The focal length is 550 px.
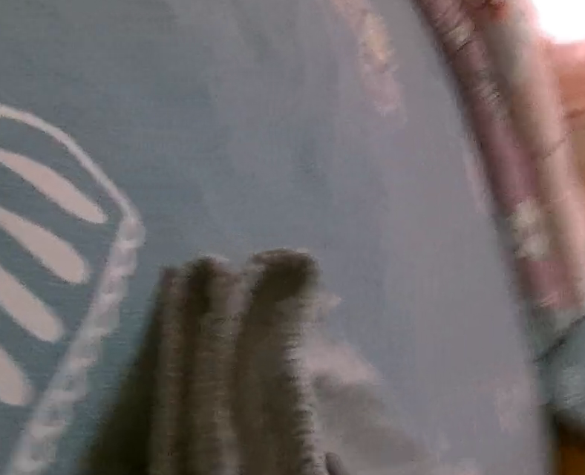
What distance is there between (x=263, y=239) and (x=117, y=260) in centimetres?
7.2

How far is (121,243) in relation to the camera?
0.14m

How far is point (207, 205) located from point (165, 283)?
0.113 ft

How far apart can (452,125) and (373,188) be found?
1.711 ft

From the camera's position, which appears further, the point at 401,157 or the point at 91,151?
the point at 401,157

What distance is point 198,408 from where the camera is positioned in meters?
0.11

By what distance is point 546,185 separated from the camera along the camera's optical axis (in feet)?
3.69

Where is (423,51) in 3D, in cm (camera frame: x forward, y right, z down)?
(74.8, 18.7, -26.9)

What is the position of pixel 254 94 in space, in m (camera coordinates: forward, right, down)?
(0.220, -0.015, -0.058)

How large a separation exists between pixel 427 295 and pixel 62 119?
32.4 centimetres

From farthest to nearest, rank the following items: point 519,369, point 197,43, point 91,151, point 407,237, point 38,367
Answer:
point 519,369 > point 407,237 > point 197,43 > point 91,151 > point 38,367

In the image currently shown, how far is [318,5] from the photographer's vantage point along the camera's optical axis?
342 mm

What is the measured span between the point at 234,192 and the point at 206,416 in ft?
0.30

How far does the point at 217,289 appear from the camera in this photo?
0.14 metres

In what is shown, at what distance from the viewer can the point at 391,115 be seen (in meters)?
0.44

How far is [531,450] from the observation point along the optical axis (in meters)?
0.92

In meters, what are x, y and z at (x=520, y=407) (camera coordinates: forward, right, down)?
(0.860, 0.396, 0.276)

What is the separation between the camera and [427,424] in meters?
0.33

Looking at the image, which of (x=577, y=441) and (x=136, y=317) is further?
(x=577, y=441)

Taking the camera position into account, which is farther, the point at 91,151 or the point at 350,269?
the point at 350,269

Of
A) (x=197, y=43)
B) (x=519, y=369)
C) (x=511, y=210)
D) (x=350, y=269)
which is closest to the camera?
(x=197, y=43)

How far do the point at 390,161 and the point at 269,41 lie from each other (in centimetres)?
16.4

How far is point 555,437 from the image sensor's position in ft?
4.48
